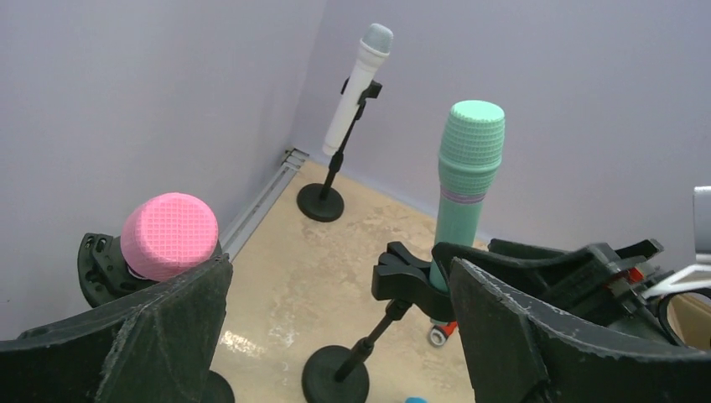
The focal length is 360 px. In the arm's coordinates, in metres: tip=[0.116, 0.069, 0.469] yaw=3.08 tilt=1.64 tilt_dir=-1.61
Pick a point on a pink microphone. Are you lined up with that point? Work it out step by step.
Pink microphone: pixel (170, 236)
Going straight down, the gripper lands: below the image
Gap right in the image: about -0.073 m
Gap up in the image: about 0.016 m
Image right, in the arm's axes = (cos(yaw), sin(yaw)) = (cos(3.08), sin(3.08)) = (-0.998, 0.062)
Image up, in the arm's axes = (-sin(yaw), cos(yaw)) = (-0.062, -0.998)
Move = gap right * image right + gap up * image up = -0.073 * (-0.998, 0.062) + 0.016 * (-0.062, -0.998) = (0.072, -0.020) m
Target = tip + move = (0.116, 0.069) + (0.072, -0.020) = (0.188, 0.049) m
Length of the move = sqrt(0.072^2 + (-0.020)^2) = 0.075 m
Lined up (within 0.02 m)? 0.075 >= 0.02, so no
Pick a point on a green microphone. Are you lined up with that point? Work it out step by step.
Green microphone: pixel (470, 167)
Going straight down, the gripper lands: below the image
Gap right in the image: about 0.091 m
Gap up in the image: about 0.110 m
Image right, in the arm's axes = (cos(yaw), sin(yaw)) = (cos(3.08), sin(3.08)) = (-0.998, 0.062)
Image up, in the arm's axes = (-sin(yaw), cos(yaw)) = (-0.062, -0.998)
Move = gap right * image right + gap up * image up = 0.091 * (-0.998, 0.062) + 0.110 * (-0.062, -0.998) = (-0.098, -0.104) m
Target = tip + move = (0.116, 0.069) + (-0.098, -0.104) = (0.018, -0.035) m
Length of the move = sqrt((-0.098)^2 + (-0.104)^2) = 0.143 m
Lined up (within 0.02 m)? 0.143 >= 0.02, so no
